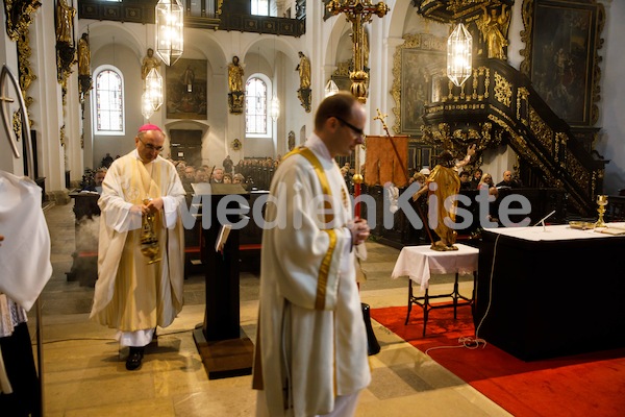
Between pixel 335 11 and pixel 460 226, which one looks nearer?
pixel 335 11

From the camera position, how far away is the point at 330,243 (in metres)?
2.18

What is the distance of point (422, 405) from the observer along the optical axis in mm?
3641

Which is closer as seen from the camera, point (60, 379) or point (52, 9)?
point (60, 379)

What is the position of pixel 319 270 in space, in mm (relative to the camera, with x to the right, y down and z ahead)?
(28, 258, 2162)

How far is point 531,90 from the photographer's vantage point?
38.2 ft

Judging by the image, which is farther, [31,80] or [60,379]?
[31,80]

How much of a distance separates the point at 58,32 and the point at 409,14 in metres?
9.71

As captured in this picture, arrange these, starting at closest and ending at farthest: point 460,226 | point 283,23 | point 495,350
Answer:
1. point 495,350
2. point 460,226
3. point 283,23

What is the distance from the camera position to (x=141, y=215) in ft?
13.8

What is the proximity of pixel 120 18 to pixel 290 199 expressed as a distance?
22.2 m

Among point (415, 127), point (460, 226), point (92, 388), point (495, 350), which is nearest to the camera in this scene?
point (92, 388)

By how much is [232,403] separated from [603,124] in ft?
43.7

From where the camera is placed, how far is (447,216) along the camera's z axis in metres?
5.45

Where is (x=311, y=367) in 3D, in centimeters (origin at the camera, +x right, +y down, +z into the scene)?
(0, 68, 221)

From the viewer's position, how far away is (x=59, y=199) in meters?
14.6

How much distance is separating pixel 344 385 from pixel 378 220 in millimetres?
8893

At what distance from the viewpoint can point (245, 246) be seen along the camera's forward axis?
26.3 ft

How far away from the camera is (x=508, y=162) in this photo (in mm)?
12859

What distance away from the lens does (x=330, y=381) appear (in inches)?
87.0

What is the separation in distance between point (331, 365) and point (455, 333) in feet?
11.0

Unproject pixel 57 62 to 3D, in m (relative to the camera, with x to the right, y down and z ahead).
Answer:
(-6.87, -3.95, 14.00)

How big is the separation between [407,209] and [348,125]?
293 inches
